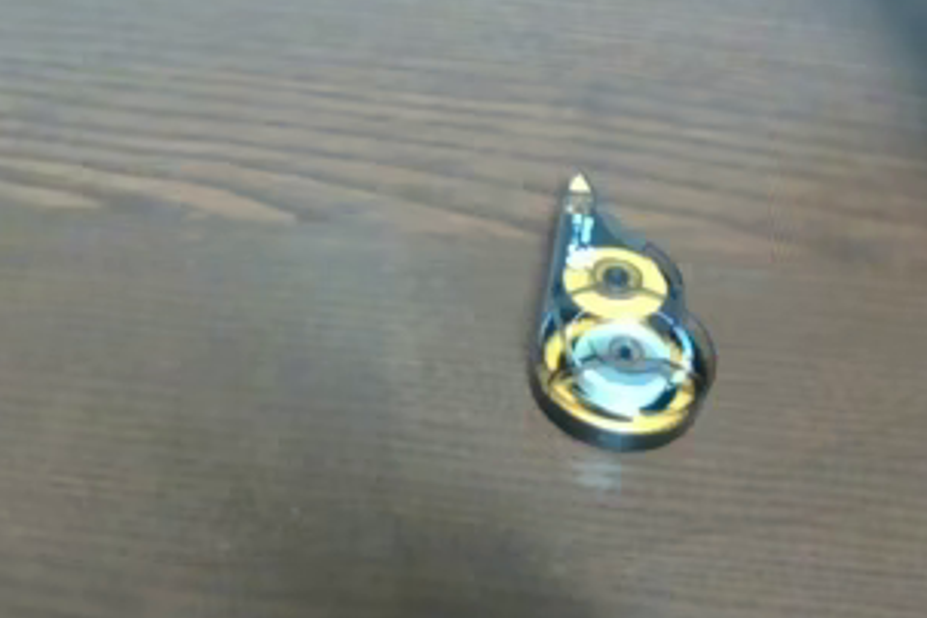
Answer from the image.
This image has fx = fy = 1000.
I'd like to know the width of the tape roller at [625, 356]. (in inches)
~1.7 in
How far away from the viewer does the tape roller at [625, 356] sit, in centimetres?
~25.8 cm
